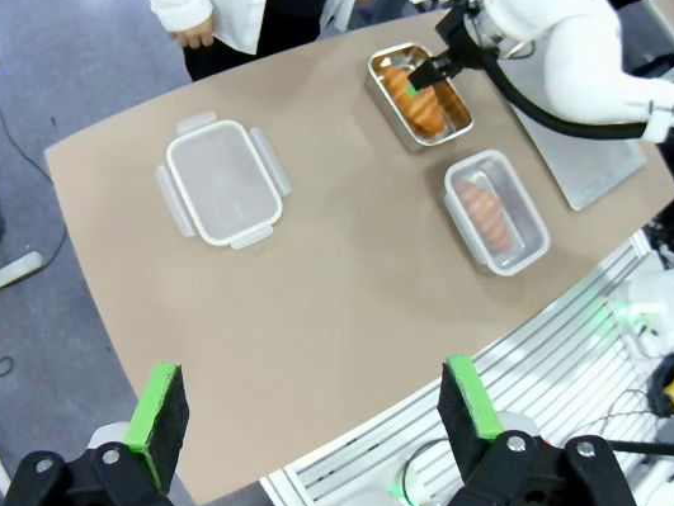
I want to know how far the lid at (225, 181) is from the camera. Use a full sentence.

The distance from the camera to the lid at (225, 181) is 67.1 cm.

What distance is the container at (496, 211) from the camera at? Tell me briefly.

The container at (496, 211) sits 73.5 cm from the camera.

Based on this photo, what's the distance between the container at (496, 211) and the pan at (455, 107)? Use a full sentence.

Measured in 3D, the distance from the container at (496, 211) to the pan at (455, 107) is 19.4 cm.

How far does the camera sit from the pan at (455, 107)? Use a full sentence.

The distance between the lens and the pan at (455, 107) is 75.5 cm.

point (580, 343) further from lens than point (368, 90)

Yep.

Tell me the distance between the camera and point (570, 222). Tell me briefly.

Point (570, 222) has a depth from the camera of 79.6 cm.

